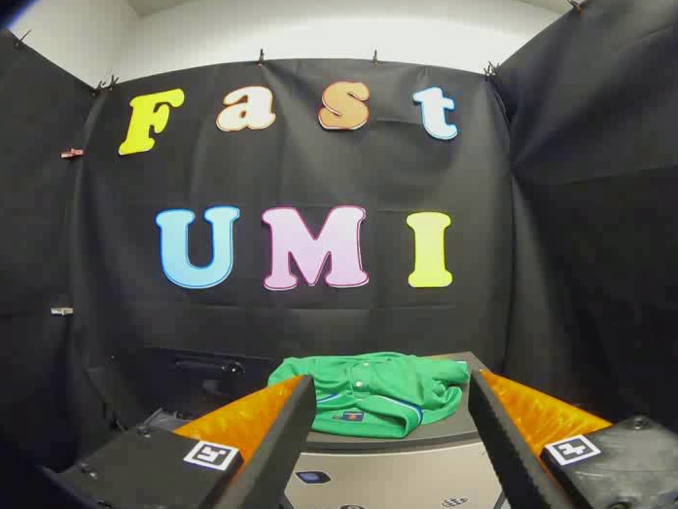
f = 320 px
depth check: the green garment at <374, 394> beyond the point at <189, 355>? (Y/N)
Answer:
N
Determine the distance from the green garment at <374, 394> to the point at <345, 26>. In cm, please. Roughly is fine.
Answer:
159 cm
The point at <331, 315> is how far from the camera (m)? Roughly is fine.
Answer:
1.09 m
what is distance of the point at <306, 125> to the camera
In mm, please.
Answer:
1102 mm
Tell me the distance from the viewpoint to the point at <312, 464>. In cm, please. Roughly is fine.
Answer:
32 cm
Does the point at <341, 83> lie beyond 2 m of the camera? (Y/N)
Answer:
N
